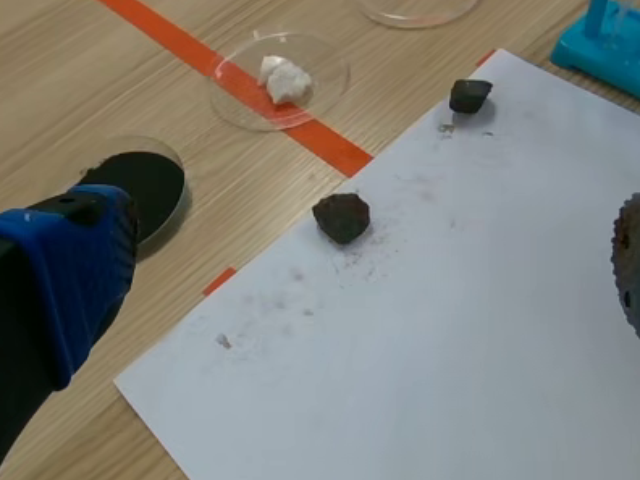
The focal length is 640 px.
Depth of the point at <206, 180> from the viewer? 36.8 centimetres.
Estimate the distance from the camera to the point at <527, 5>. Roughly 41.6 centimetres from the viewpoint.
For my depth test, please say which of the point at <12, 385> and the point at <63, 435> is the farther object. The point at <63, 435>, I'd say.
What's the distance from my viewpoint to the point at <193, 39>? Maybe 44.5 centimetres.
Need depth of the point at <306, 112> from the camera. It's roughly 38.7 centimetres from the lens.
